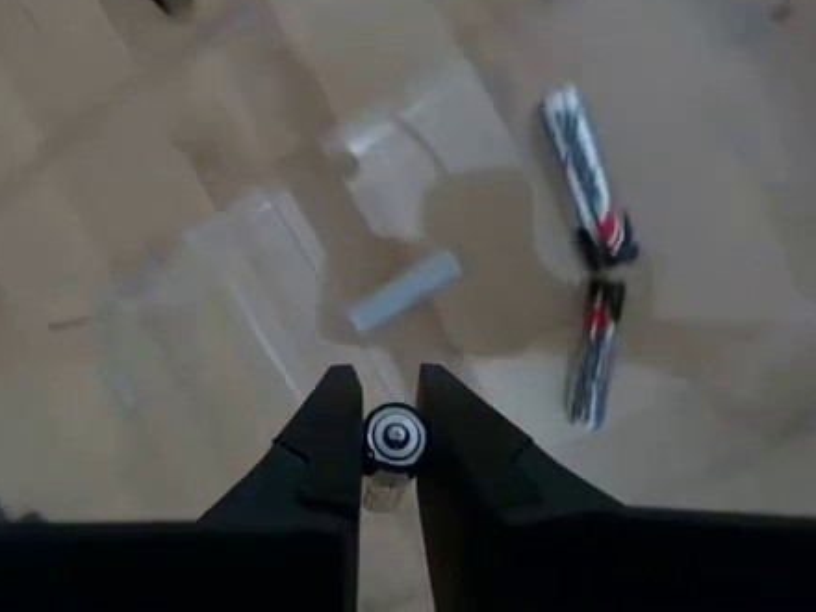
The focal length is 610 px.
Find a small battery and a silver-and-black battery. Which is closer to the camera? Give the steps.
Small battery: at (605, 290), depth ≈ 17.3 cm
Silver-and-black battery: at (395, 425), depth ≈ 8.6 cm
Depths: 8.6 < 17.3
Closer to the camera: silver-and-black battery
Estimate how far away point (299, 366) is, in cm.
20.3
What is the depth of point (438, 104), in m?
0.18
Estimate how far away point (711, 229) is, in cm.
16.8
